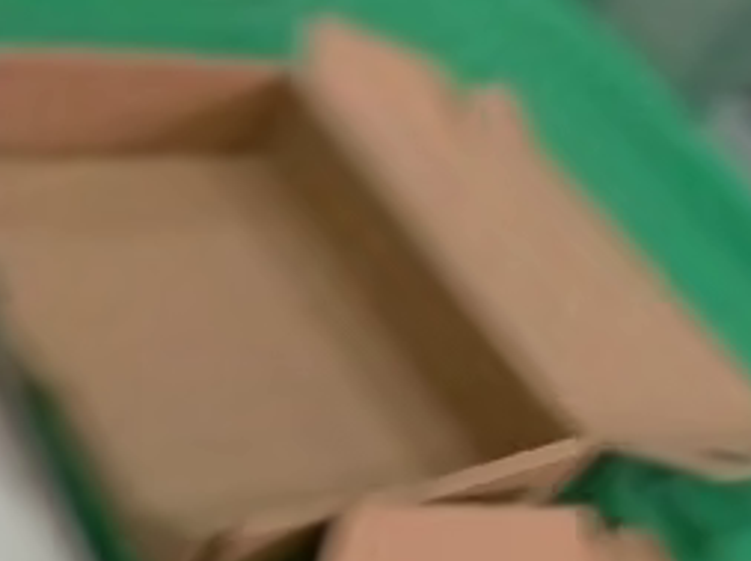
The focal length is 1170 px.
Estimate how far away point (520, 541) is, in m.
0.427
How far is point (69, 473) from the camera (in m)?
0.407
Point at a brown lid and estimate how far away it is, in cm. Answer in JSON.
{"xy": [565, 292], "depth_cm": 60.9}
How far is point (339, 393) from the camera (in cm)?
50.1
